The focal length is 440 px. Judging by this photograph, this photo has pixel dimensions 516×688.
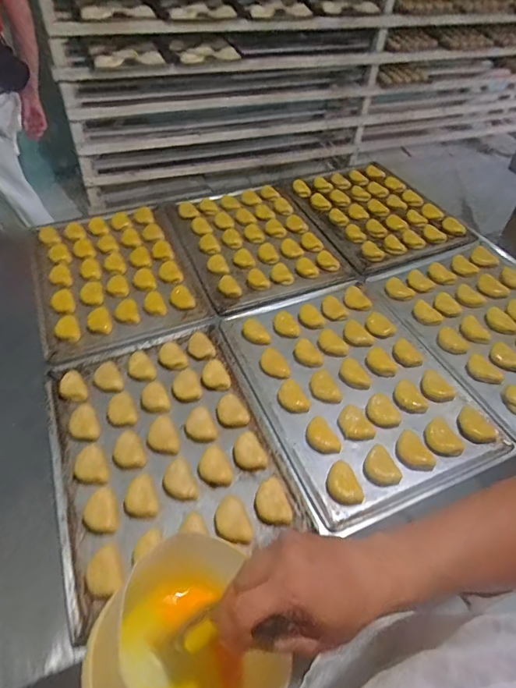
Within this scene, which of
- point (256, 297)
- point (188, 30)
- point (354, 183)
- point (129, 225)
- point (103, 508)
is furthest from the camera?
point (188, 30)

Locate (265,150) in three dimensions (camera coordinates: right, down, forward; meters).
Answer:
(0.042, -1.093, 2.482)

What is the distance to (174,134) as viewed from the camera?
2.20 metres

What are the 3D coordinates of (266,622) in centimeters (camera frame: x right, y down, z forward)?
(0.7, 20.3, 32.0)

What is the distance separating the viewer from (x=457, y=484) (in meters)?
0.65

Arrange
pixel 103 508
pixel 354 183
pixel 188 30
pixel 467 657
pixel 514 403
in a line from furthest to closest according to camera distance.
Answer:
1. pixel 188 30
2. pixel 354 183
3. pixel 514 403
4. pixel 103 508
5. pixel 467 657

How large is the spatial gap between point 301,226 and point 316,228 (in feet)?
0.13

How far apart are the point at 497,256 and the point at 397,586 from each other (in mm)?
876

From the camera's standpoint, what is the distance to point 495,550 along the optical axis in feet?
1.20

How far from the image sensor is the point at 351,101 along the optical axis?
227.9 centimetres

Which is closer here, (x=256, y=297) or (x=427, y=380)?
(x=427, y=380)

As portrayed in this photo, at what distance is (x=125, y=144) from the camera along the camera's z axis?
6.980 feet

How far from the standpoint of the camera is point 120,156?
2.17 m

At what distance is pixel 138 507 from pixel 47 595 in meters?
0.14

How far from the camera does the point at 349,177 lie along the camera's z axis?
124.8cm

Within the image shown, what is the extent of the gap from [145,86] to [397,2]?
3.832ft

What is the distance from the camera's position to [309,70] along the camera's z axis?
6.568 ft

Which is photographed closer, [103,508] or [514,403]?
[103,508]

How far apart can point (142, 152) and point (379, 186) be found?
145.8cm

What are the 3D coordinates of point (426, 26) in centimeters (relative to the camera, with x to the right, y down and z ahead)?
(80.4, -150.9, 208.7)

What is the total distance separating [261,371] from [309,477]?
21.5 cm

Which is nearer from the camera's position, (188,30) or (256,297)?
(256,297)

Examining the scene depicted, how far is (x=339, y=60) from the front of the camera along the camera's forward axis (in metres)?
2.00
